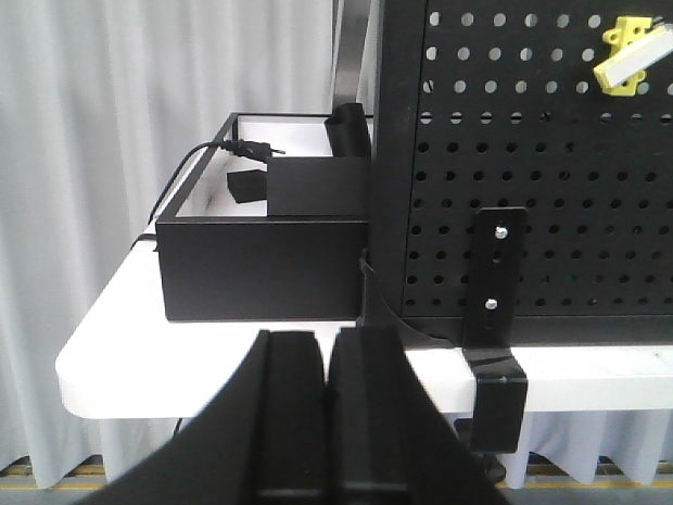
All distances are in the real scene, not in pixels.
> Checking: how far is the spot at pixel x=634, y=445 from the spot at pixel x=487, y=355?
124.3 cm
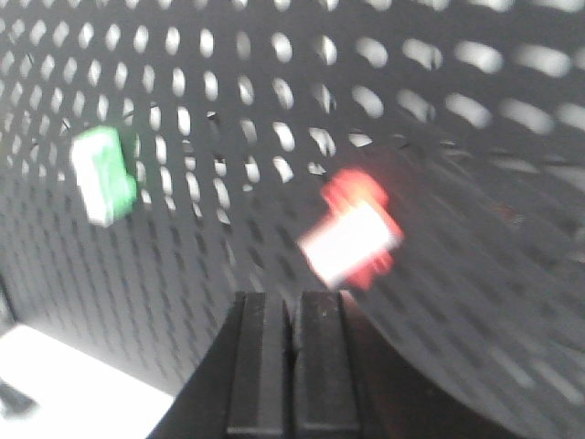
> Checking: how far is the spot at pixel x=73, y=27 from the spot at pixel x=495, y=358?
23.6 cm
